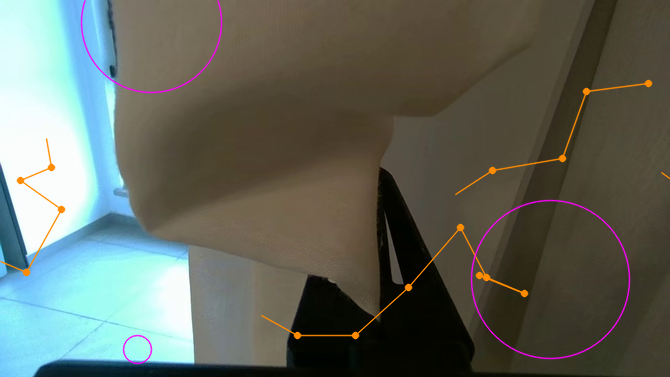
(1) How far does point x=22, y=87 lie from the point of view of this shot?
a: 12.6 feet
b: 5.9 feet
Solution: b
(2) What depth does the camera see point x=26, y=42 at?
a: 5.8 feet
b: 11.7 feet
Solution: a
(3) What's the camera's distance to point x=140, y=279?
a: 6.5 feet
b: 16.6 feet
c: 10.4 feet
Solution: a
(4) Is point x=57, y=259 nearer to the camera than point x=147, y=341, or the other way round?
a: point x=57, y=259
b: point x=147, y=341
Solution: b
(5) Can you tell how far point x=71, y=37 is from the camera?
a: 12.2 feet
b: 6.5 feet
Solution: b
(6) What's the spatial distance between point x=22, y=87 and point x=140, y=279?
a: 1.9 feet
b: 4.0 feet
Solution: b
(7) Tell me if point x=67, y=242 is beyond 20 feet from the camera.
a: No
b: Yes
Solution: a
